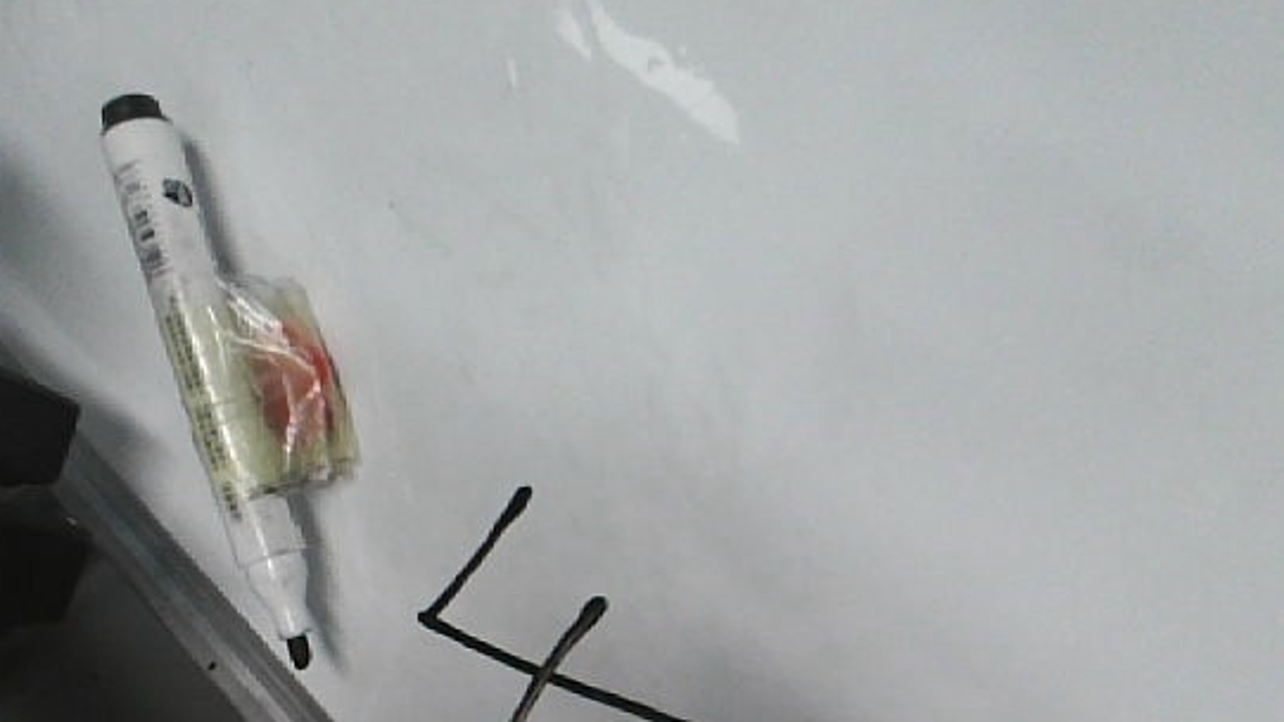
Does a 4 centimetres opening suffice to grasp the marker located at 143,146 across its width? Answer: Yes
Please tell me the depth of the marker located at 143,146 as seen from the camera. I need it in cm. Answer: 26 centimetres
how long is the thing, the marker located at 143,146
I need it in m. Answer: 0.13 metres
